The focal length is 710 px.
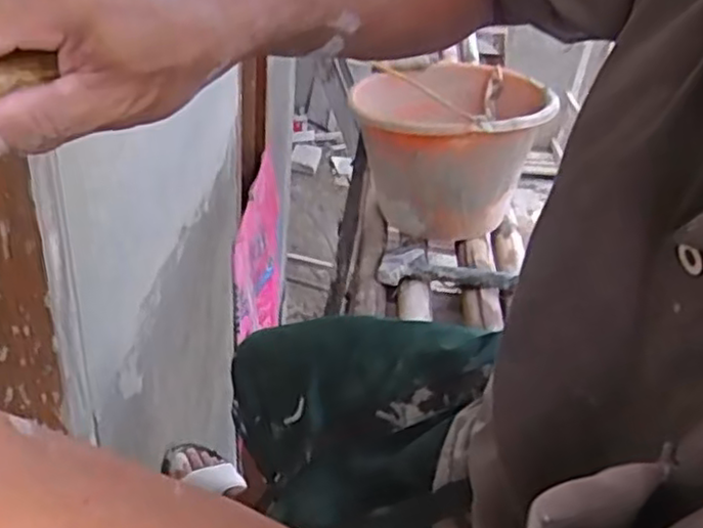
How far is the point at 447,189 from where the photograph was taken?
3.118ft

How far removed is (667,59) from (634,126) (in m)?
0.03

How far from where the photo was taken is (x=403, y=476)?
0.53 metres

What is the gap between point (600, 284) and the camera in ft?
1.02

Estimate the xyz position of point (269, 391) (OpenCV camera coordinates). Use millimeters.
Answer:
(-81, 126, 704)

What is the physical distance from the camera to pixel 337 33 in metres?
0.35

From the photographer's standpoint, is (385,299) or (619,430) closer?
(619,430)

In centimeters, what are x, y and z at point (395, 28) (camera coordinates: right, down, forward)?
(2.3, -12.3, 37.2)

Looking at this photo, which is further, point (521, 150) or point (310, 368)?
point (521, 150)

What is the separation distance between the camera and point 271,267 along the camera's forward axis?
2.10 m

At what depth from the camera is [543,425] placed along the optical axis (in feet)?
1.15

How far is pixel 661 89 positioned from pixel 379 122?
64.2 centimetres

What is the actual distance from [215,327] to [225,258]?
0.15 meters

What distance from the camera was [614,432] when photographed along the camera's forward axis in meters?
0.30

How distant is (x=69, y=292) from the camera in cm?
65.3

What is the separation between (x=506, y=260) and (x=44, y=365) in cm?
60.6

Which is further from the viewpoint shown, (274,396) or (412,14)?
(274,396)

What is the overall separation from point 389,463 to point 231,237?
1048 mm

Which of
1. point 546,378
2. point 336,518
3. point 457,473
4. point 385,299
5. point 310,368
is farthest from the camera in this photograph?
point 385,299

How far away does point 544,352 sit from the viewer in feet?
1.16

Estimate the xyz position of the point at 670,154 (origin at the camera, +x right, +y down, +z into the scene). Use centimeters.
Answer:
(12.1, -4.2, 26.8)

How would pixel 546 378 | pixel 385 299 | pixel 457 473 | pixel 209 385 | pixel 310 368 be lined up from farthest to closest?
1. pixel 209 385
2. pixel 385 299
3. pixel 310 368
4. pixel 457 473
5. pixel 546 378
